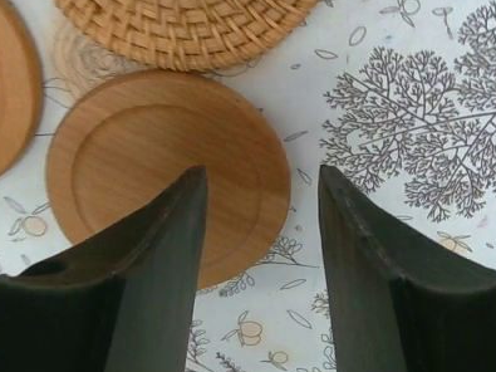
Query: Distance between end-effector fingertips and the wood coaster located at (147,126)? Measure in metres. No need to be exact.
Result: I estimate 0.05m.
